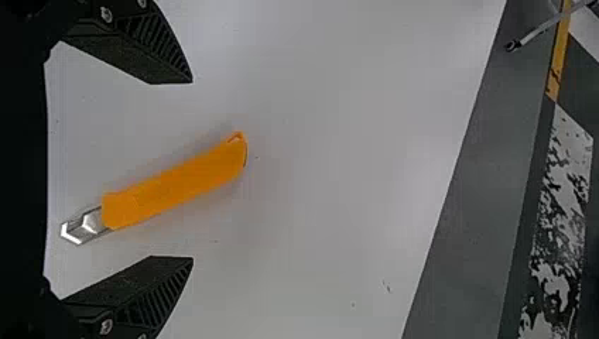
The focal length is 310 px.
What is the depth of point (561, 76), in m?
2.182
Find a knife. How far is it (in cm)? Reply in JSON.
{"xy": [175, 185], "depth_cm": 24.3}
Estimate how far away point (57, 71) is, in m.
0.249
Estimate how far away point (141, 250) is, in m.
0.242
